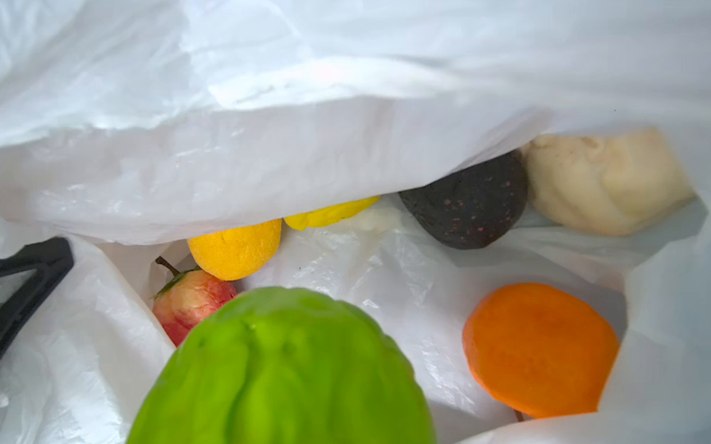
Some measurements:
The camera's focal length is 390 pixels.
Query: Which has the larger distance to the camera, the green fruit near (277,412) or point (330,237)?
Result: point (330,237)
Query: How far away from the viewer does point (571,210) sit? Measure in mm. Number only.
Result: 199
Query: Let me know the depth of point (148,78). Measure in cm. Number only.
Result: 6.8
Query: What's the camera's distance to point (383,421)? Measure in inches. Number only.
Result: 2.6
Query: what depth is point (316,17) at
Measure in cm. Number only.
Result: 6.5
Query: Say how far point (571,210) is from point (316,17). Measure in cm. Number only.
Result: 17.1
